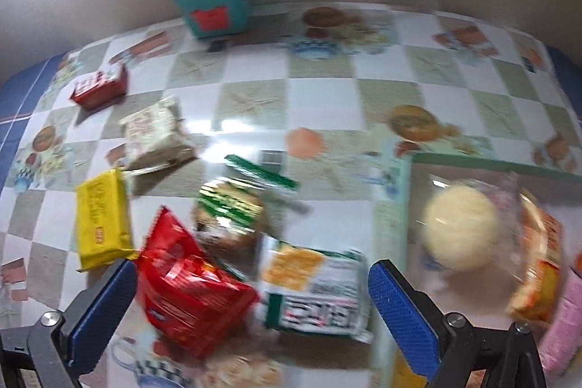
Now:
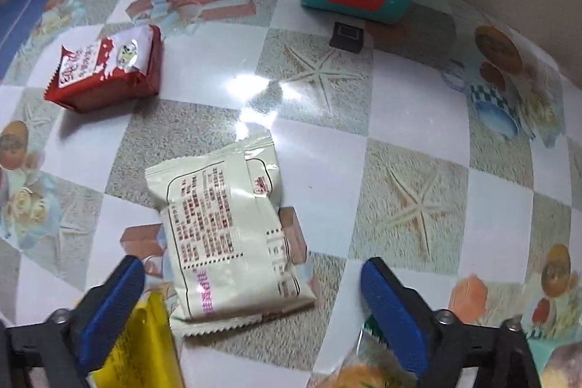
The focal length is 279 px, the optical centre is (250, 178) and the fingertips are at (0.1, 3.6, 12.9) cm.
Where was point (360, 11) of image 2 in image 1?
[221, 30]
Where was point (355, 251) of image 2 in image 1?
[214, 128]
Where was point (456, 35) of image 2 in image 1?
[287, 22]
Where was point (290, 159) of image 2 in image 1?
[184, 100]
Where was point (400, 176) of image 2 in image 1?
[240, 93]
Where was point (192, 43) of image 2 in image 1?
[142, 69]
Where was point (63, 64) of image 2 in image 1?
[78, 87]
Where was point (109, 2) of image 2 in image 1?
[98, 59]
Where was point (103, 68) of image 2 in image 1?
[99, 83]
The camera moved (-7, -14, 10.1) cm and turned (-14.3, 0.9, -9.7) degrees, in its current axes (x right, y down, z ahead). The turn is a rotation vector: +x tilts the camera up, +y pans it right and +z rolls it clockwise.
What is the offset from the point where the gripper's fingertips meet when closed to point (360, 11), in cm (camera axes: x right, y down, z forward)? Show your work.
Match in image 1: (221, 30)
Lens distortion: too large to triangulate
Estimated depth: about 13.8 cm
Right of the camera: about 6.7 cm
Down from the camera: about -10.2 cm
From the fingertips = (right, down, depth) - fingertips = (6.7, -10.2, 13.8) - (0.1, 3.6, 12.9) = (6.6, -13.8, 0.9) cm
If I closed now, would that point be between the fingertips? no
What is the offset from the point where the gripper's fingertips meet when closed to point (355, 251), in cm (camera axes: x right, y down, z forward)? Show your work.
Match in image 1: (214, 128)
Lens distortion: small
Corrected for the turn = (214, 128) rotated by (14.3, -0.9, 9.7) degrees = (222, 45)
Disparity in y = 45 - 251 = -206 px
Pixels from centre = 45 - 178 = -133 px
Depth = (focal length * move down - pixels from centre * move ahead) / disparity = (279 * (-14) - (-133) * 10.1) / (-206) = (-3906 - (-1343.3)) / (-206) = -2562.7 / (-206) = 12.4 cm
Right of the camera: about 5.1 cm
Down from the camera: about 3.5 cm
From the fingertips = (right, down, depth) - fingertips = (5.1, 3.5, 12.4) - (0.1, 3.6, 12.9) = (5.0, -0.1, -0.5) cm
If I closed now, would that point be between the fingertips? maybe
